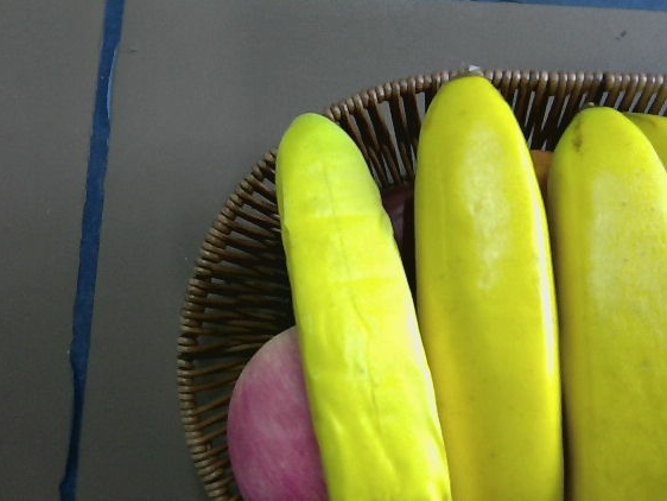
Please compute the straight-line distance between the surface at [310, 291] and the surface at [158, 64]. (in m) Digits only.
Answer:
0.172
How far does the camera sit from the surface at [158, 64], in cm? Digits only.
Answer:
26.9
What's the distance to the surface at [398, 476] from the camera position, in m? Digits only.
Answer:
0.142
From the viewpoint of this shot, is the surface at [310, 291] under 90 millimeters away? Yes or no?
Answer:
No.
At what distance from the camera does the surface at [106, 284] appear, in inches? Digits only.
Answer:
10.6
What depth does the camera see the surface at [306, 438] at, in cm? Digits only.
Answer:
17.5
